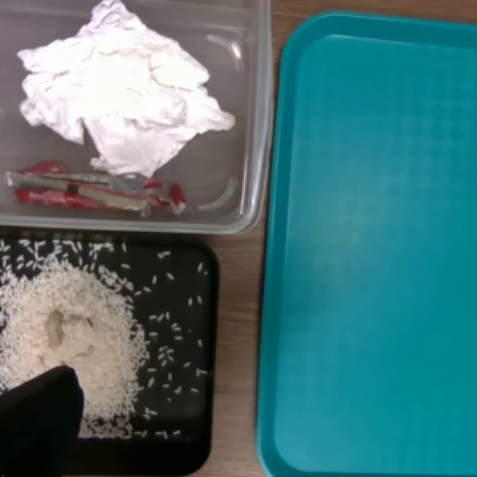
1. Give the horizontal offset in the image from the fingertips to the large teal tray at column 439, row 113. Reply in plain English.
To be in line with the large teal tray at column 439, row 113, the fingertips should slide 134 millimetres right.
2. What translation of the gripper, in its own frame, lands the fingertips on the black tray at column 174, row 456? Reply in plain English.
In the end effector's own frame, reaching the black tray at column 174, row 456 takes a move of 98 millimetres left, 256 millimetres down and 177 millimetres forward.
